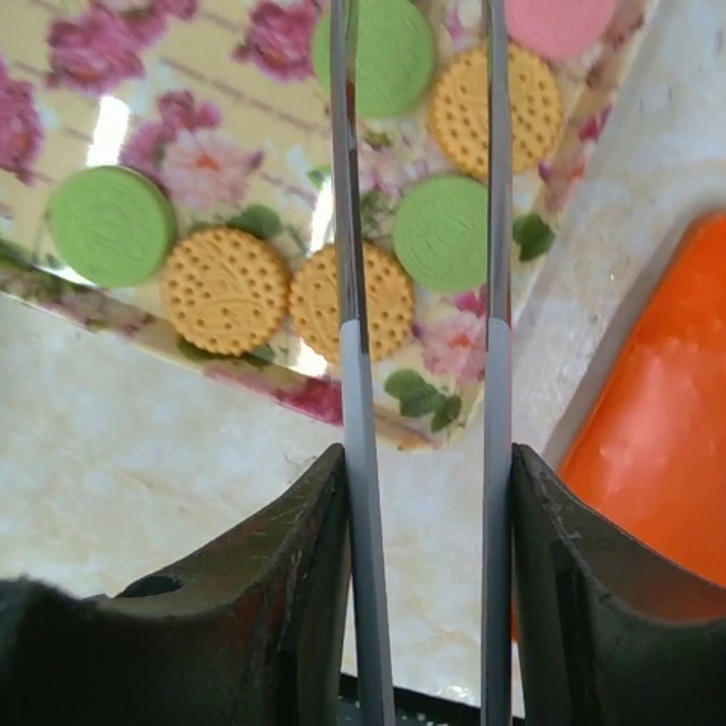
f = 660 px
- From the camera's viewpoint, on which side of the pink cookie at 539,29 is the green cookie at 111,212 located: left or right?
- left
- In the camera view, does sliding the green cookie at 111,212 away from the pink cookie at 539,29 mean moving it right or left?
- left
